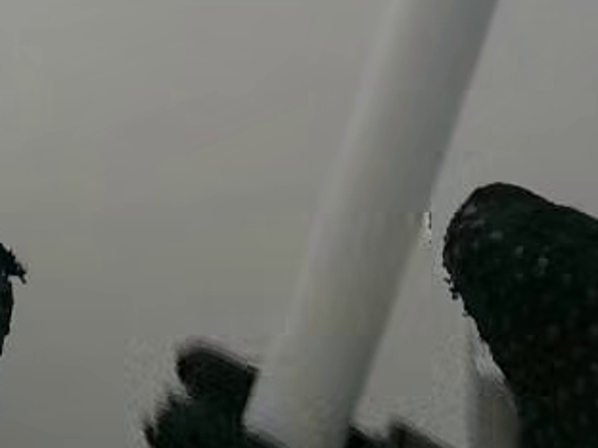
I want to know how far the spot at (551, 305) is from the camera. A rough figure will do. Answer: 9 cm
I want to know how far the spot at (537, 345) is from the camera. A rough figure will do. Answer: 9 cm
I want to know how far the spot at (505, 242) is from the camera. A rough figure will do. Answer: 9 cm
